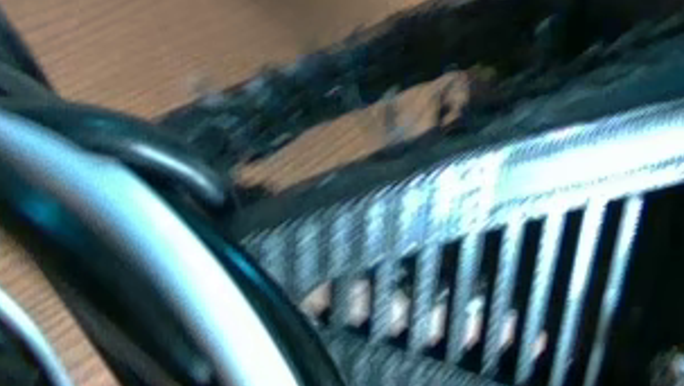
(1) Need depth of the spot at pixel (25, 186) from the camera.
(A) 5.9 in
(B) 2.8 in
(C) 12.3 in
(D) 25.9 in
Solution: (B) 2.8 in
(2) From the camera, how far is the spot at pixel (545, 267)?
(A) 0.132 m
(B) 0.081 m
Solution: (B) 0.081 m
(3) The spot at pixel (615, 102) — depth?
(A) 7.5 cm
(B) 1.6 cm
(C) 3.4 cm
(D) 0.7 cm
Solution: (A) 7.5 cm
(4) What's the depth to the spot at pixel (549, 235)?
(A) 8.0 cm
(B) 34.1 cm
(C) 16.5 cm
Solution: (A) 8.0 cm
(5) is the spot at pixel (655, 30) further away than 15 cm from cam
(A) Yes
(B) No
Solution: (B) No
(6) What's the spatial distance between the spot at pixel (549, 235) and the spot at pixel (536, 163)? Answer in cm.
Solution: 1.0 cm
